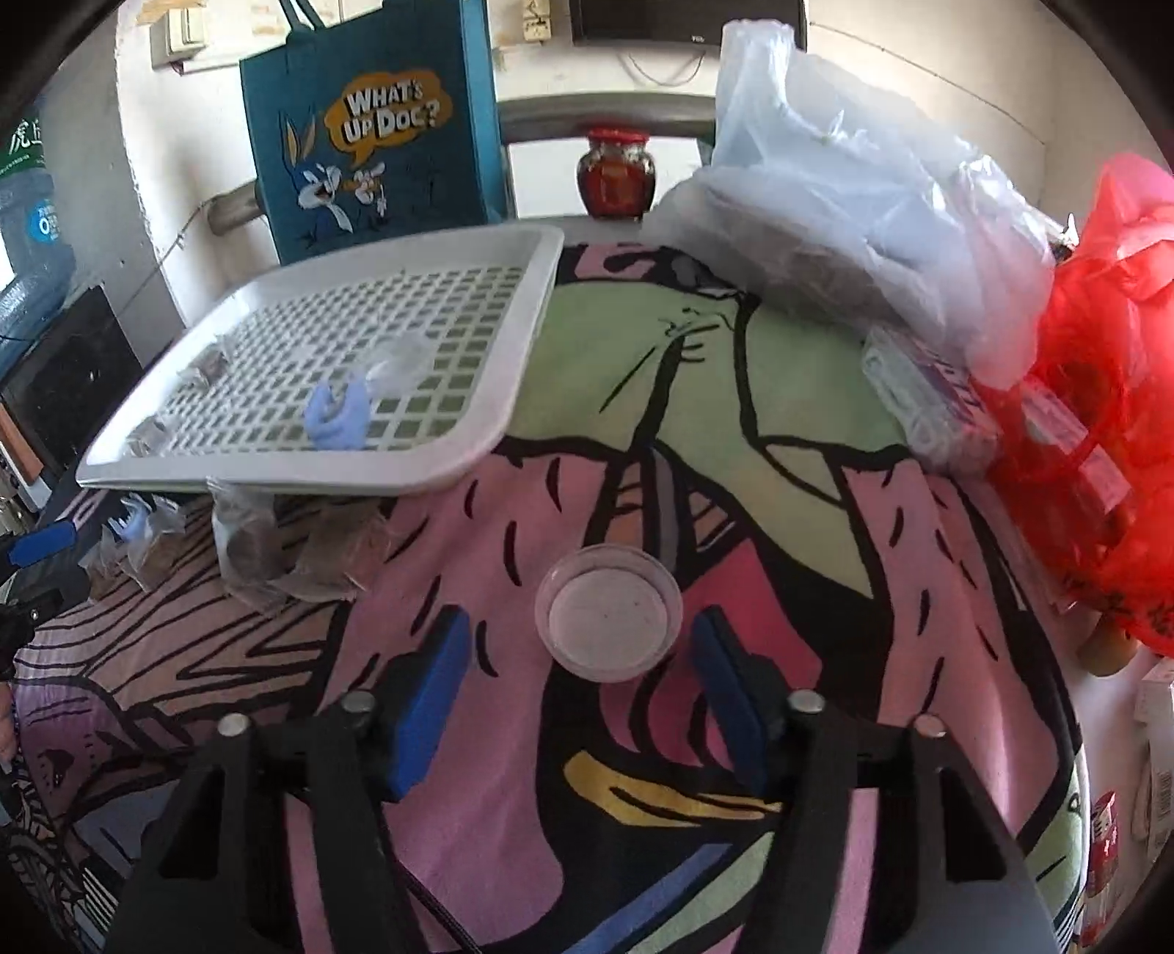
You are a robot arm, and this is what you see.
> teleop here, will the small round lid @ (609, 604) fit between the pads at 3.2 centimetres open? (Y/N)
N
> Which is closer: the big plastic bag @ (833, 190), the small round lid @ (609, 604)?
The small round lid
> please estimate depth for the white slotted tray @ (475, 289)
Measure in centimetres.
Approx. 26.6 centimetres
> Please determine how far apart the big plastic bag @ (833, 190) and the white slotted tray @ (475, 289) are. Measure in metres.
Approx. 0.257 metres
